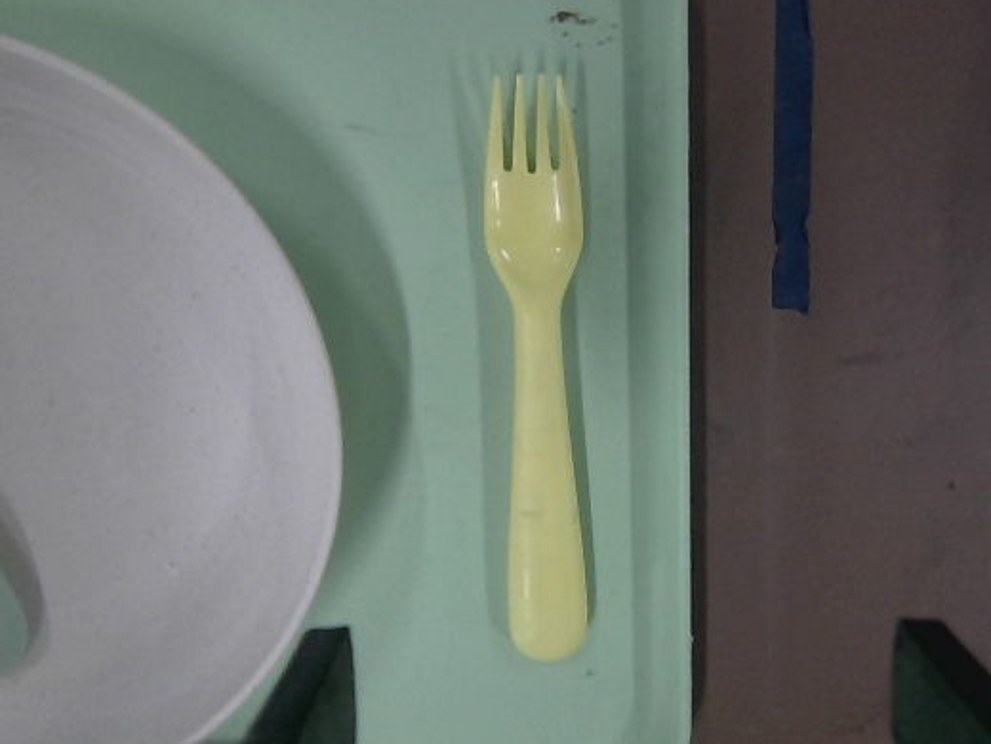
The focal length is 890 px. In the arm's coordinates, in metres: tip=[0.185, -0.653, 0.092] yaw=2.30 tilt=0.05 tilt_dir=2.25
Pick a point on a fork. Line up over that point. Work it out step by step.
Fork: at (540, 420)
Going straight down, the gripper lands at: (583, 504)
Error right in the image ≈ -0.011 m
Error up in the image ≈ 0.024 m
Image right, in the arm's axes = (cos(yaw), sin(yaw)) = (cos(2.30), sin(2.30)) = (-0.666, 0.746)
Image up, in the arm's axes = (-sin(yaw), cos(yaw)) = (-0.746, -0.666)
Move = error right × image right + error up × image up = -0.011 × (-0.666, 0.746) + 0.024 × (-0.746, -0.666) = (-0.011, -0.024) m
Target = tip + move = (0.185, -0.653) + (-0.011, -0.024) = (0.174, -0.677) m
Distance to move = √((-0.011)² + (-0.024)²) = 0.026 m
Lined up before moving (within 0.02 m)? 0.026 ≥ 0.02, so no
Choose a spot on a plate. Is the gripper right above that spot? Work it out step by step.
Plate: at (128, 401)
Going straight down, the gripper lands at: (583, 504)
Error right in the image ≈ -0.119 m
Error up in the image ≈ 0.033 m
Image right, in the arm's axes = (cos(yaw), sin(yaw)) = (cos(2.30), sin(2.30)) = (-0.666, 0.746)
Image up, in the arm's axes = (-sin(yaw), cos(yaw)) = (-0.746, -0.666)
Move = error right × image right + error up × image up = -0.119 × (-0.666, 0.746) + 0.033 × (-0.746, -0.666) = (0.055, -0.111) m
Target = tip + move = (0.185, -0.653) + (0.055, -0.111) = (0.240, -0.764) m
Distance to move = √(0.055² + (-0.111)²) = 0.124 m
Lined up (within 0.02 m)? 0.124 ≥ 0.02, so no
